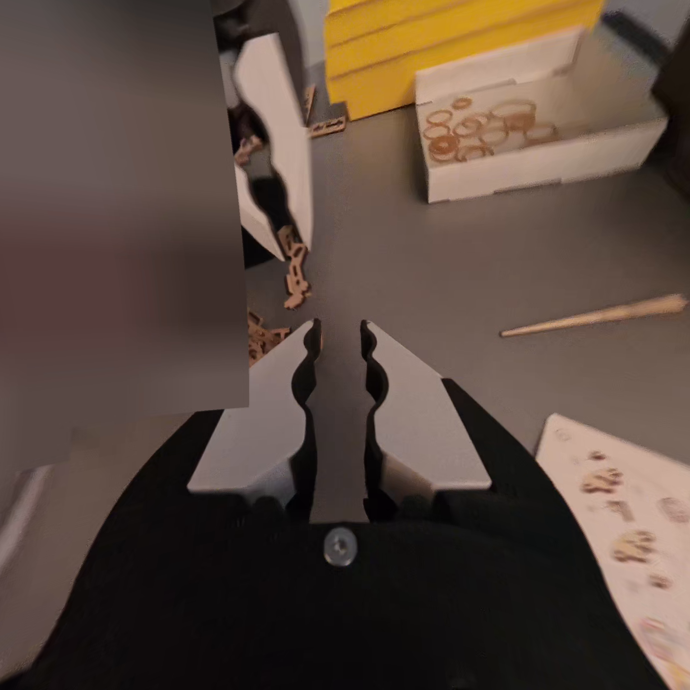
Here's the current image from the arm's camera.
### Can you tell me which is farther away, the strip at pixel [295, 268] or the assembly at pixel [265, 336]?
the assembly

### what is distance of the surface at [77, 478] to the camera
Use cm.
23.2cm

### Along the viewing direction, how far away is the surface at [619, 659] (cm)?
4.1cm

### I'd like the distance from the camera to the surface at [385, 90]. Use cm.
34.8cm

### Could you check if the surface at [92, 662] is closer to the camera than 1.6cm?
no

